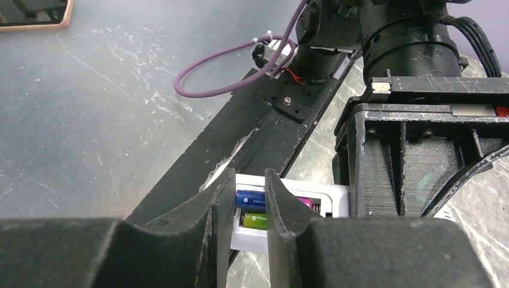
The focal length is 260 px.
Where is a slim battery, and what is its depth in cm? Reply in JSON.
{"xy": [249, 201], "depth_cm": 14.6}
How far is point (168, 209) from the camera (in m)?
0.298
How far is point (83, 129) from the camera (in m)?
0.336
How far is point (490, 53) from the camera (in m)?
0.147
